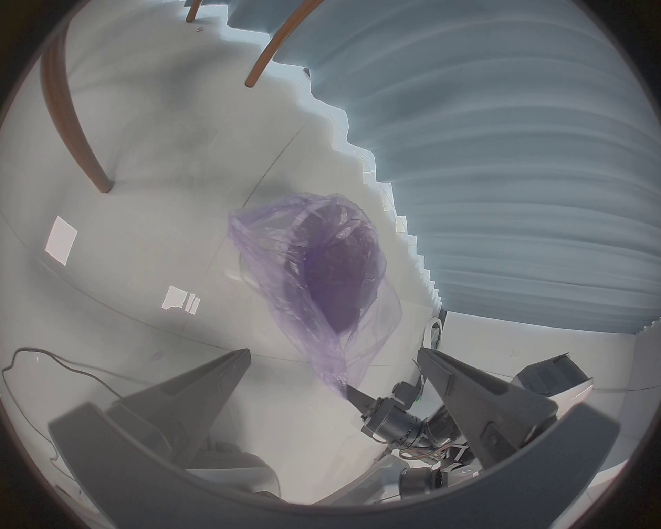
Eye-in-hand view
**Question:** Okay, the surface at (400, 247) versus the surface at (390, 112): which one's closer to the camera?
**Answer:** The surface at (390, 112).

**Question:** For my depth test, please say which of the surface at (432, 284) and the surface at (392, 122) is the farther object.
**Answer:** The surface at (432, 284).

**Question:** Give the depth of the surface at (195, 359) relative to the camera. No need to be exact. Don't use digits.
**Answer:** Three hundred twenty millimetres.

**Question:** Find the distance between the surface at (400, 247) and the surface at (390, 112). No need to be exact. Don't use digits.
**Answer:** Six hundred ninety-four millimetres.

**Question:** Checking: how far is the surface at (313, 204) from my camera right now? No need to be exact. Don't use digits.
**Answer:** Two hundred thirty-one millimetres.

